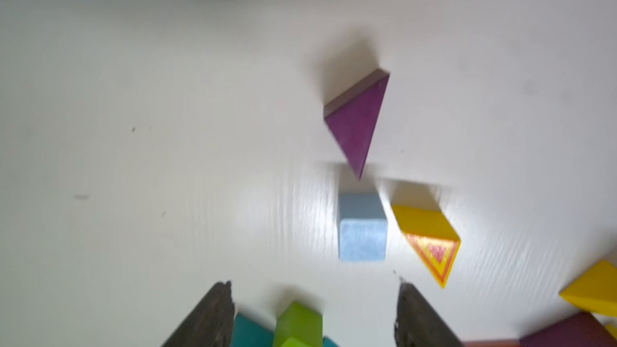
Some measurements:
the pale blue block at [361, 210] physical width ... 2.9cm
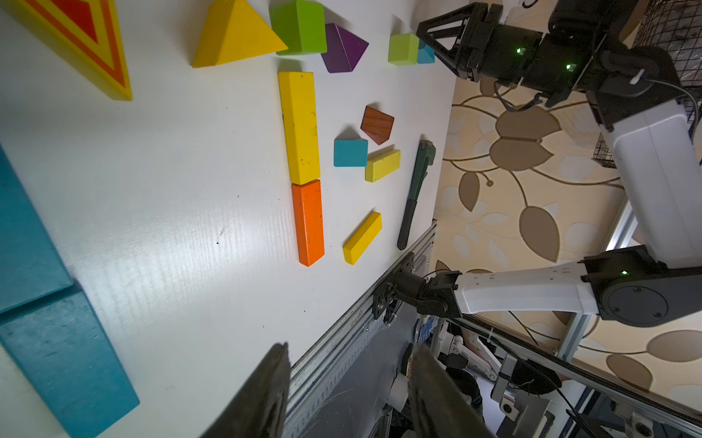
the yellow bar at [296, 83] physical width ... 3.1cm
